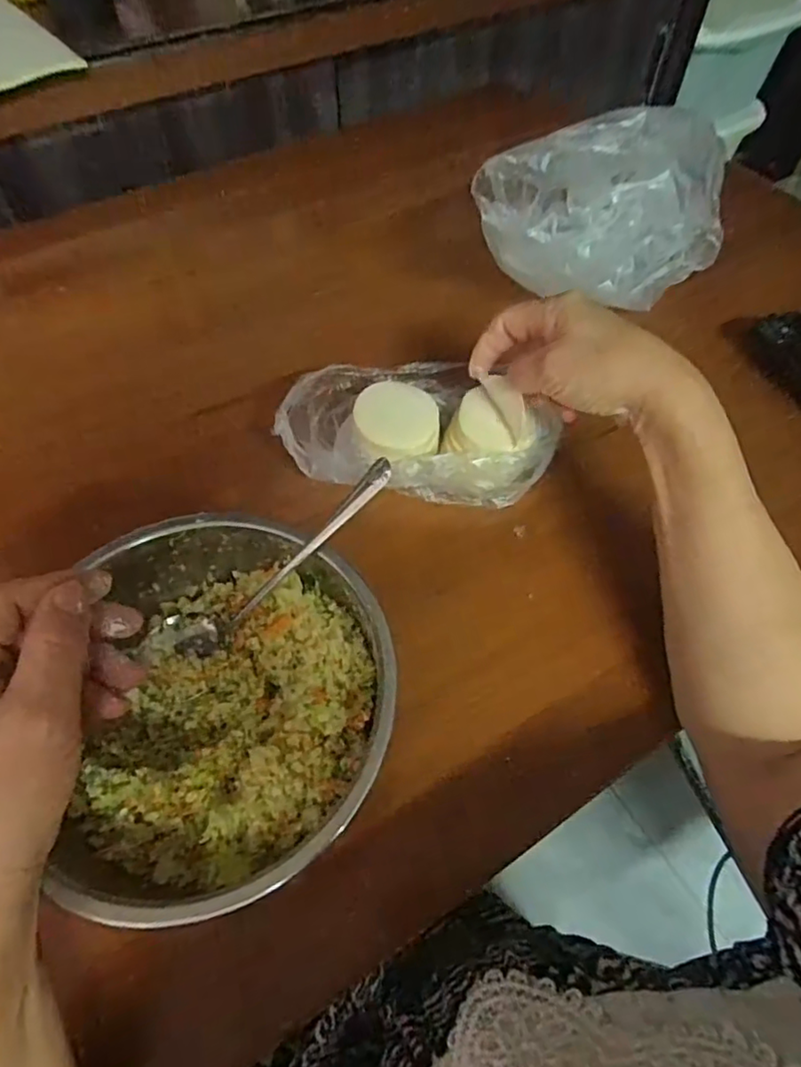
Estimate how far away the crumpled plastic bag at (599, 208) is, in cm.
50.5
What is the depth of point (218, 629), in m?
0.32
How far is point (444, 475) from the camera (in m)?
0.42
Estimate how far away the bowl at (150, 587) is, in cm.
31.5
